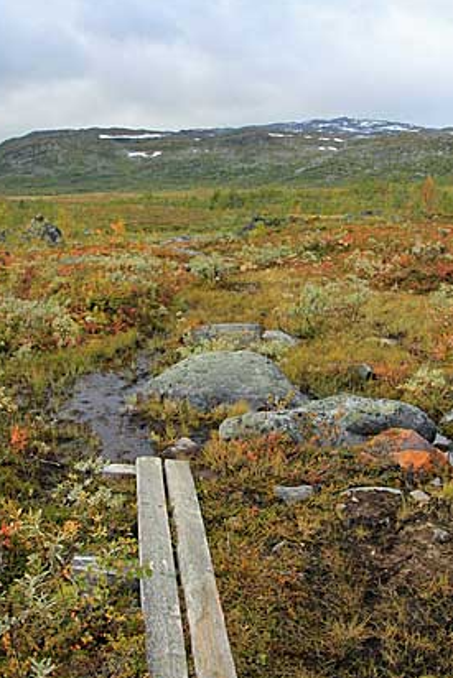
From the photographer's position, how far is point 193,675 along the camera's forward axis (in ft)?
15.2

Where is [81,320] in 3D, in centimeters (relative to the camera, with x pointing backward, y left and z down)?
(-1492, 373, -49)

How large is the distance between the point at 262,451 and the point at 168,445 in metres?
1.51

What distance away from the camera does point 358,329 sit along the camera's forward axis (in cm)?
1446

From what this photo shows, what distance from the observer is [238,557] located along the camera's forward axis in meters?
6.00

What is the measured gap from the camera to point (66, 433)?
9.06 m

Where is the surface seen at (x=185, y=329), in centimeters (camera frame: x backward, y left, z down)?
(-1464, 104, -24)

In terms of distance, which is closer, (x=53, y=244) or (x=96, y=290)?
(x=96, y=290)

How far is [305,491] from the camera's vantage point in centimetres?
721

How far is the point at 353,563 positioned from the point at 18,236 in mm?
46439

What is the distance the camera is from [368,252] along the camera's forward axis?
960 inches

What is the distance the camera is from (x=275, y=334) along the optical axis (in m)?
14.0

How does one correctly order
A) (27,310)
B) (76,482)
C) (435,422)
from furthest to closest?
(27,310), (435,422), (76,482)

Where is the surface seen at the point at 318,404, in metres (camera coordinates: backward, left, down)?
(-9.43, -1.45, 1.02)

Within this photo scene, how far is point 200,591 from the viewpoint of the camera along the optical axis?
5.38m

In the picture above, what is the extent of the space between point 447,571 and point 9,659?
3.96 meters

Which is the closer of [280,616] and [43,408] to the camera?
[280,616]

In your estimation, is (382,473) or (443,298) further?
(443,298)

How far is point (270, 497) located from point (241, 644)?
7.54ft

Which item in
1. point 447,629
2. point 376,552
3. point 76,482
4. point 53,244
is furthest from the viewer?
point 53,244

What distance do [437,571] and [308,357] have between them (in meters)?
6.73

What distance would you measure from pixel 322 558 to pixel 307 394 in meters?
5.02

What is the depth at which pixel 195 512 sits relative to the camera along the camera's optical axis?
261 inches
